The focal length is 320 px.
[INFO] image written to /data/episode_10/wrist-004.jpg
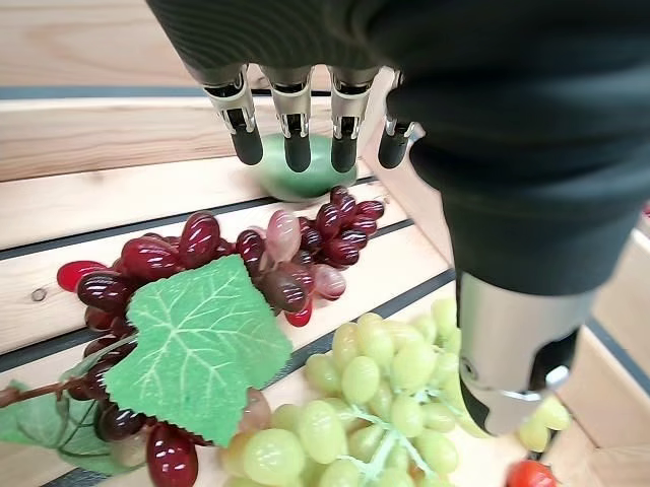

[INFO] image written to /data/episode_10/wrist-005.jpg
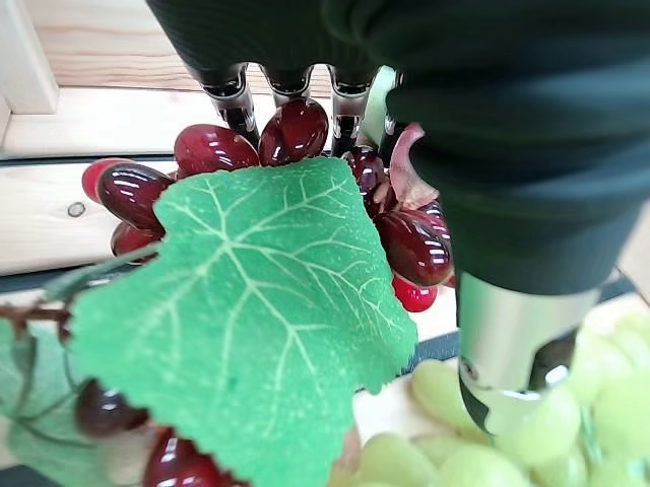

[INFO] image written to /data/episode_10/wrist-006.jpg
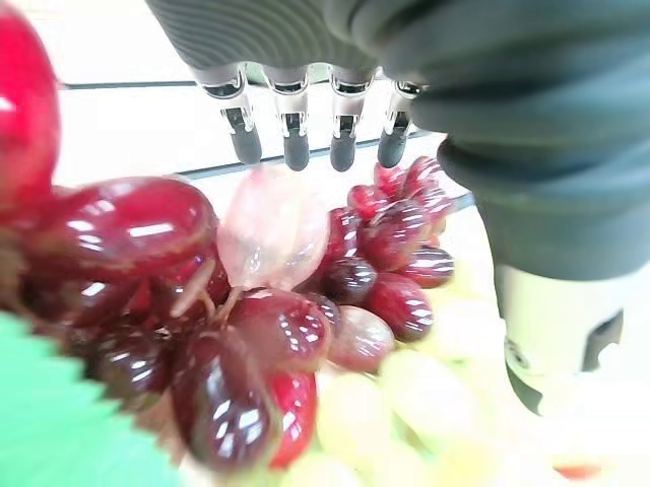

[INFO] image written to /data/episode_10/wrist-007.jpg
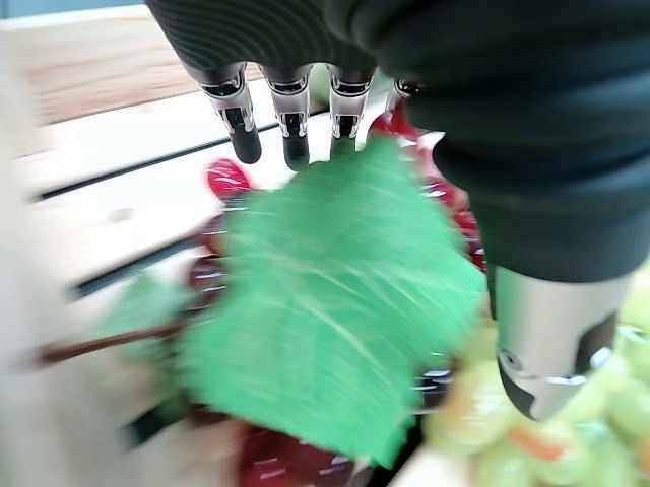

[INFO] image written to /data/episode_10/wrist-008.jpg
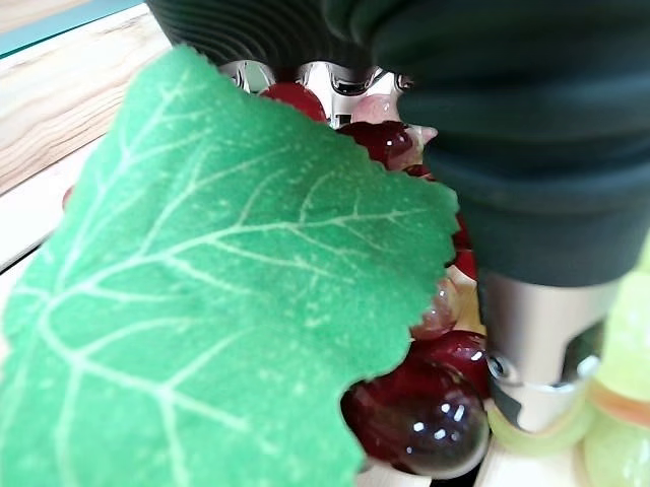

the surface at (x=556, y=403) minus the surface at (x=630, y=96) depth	3.7 centimetres.
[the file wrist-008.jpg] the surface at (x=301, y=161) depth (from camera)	6.9 centimetres.
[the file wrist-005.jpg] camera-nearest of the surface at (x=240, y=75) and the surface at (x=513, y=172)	The surface at (x=513, y=172).
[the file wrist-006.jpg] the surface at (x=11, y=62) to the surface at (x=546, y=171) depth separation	2.3 centimetres.
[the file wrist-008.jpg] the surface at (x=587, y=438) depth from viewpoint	10.0 centimetres.
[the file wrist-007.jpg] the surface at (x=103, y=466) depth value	12.5 centimetres.
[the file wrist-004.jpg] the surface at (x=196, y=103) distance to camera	25.8 centimetres.
